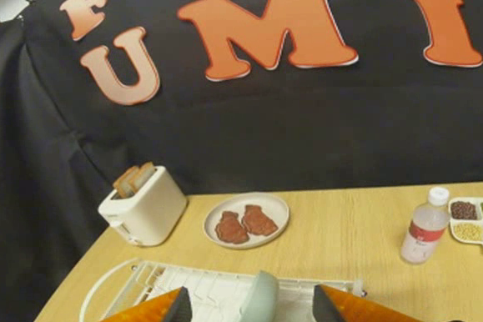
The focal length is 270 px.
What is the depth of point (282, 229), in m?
0.557
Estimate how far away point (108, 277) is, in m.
0.600
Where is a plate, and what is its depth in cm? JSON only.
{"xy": [275, 208], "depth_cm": 62.0}
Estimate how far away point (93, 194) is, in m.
0.982
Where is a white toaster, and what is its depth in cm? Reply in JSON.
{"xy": [142, 214], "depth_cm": 59.4}
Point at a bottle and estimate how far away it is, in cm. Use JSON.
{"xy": [430, 213], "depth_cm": 32.3}
